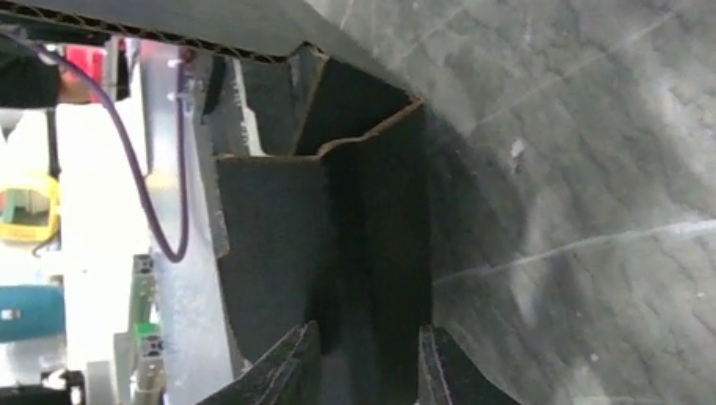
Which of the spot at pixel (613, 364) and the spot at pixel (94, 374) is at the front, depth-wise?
The spot at pixel (613, 364) is closer.
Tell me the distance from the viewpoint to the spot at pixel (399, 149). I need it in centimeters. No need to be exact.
It's roughly 15 centimeters from the lens.
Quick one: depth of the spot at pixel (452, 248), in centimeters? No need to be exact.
Roughly 20 centimeters.
